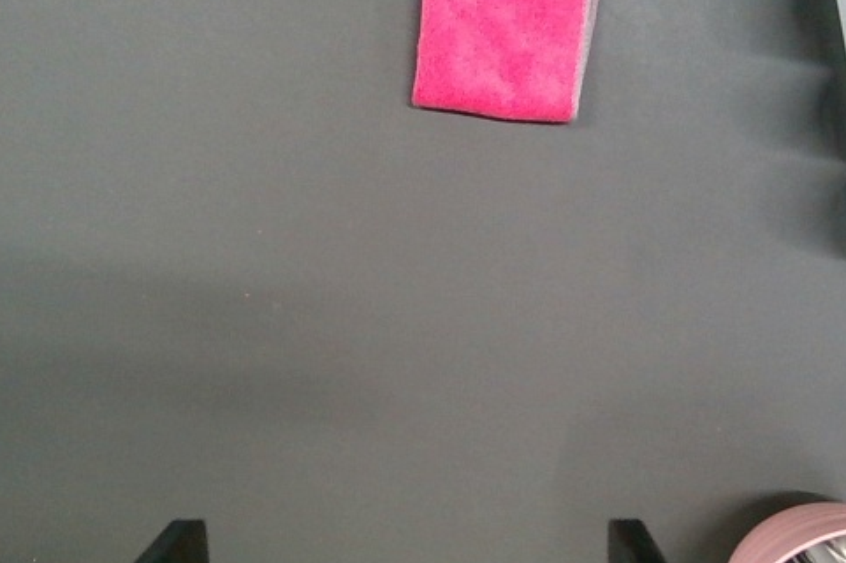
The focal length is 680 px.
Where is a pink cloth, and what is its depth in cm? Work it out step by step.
Pixel: (510, 6)
Opposite edges: (423, 15), (589, 35)
Size in pixels = √((589 − 423)² + (35 − 15)²) = 167 px
Real size ≈ 11.8 cm
Depth = focal length × real size / size in pixels = 680 × 11.8 / 167 = 48.0 cm
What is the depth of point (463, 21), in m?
0.477
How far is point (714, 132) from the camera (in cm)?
50.7
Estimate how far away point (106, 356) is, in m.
0.560
